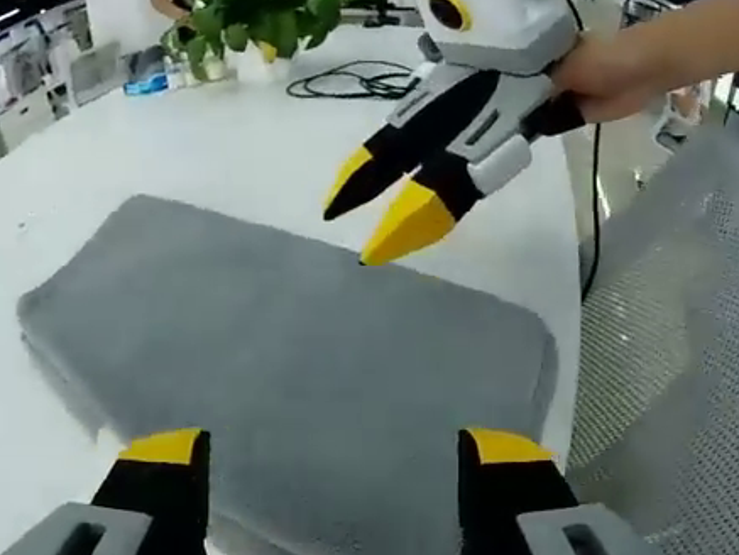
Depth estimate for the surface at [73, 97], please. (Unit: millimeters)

1624

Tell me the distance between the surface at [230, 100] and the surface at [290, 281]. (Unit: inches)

18.7

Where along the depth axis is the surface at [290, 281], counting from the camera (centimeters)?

23.7

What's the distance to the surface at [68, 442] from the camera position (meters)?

0.142

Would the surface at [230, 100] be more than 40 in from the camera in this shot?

no

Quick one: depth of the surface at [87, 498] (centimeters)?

12.1

